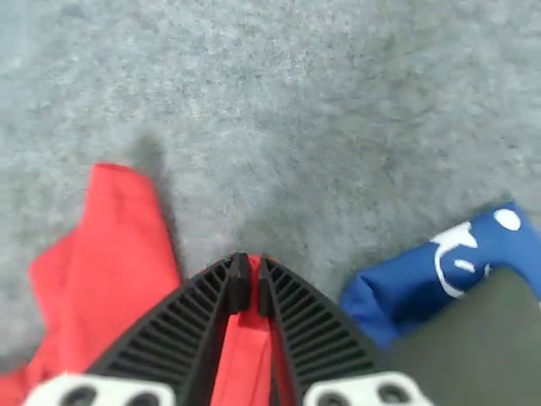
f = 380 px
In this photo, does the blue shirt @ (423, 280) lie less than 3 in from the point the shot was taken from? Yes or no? no
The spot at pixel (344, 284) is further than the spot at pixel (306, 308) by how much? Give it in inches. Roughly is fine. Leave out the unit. 3
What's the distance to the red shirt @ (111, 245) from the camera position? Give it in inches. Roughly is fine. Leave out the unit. 7
